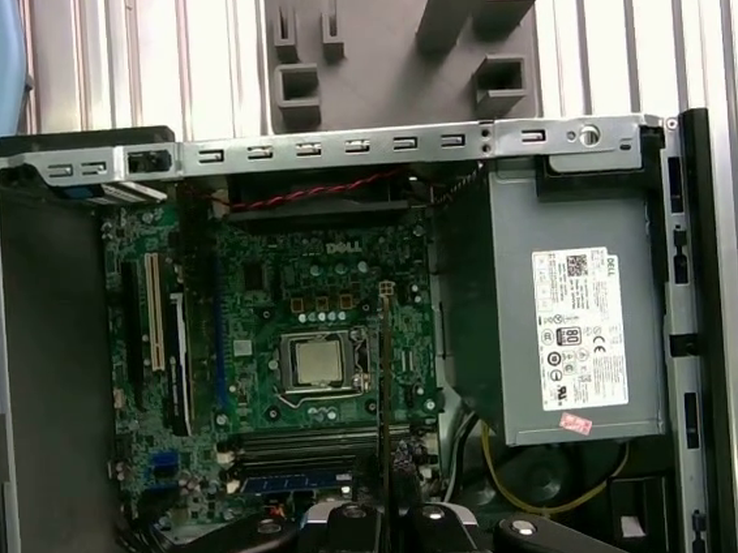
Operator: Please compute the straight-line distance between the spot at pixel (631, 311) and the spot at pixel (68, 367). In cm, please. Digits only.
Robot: 31.8
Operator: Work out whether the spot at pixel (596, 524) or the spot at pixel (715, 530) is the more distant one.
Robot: spot at pixel (596, 524)
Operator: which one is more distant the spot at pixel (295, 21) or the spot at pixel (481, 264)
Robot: spot at pixel (295, 21)
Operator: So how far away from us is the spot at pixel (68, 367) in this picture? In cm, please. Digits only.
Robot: 30.6
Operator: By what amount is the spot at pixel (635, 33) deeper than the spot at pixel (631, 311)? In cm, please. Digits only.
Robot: 16.1
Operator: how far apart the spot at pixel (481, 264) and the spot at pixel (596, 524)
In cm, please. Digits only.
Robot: 23.8
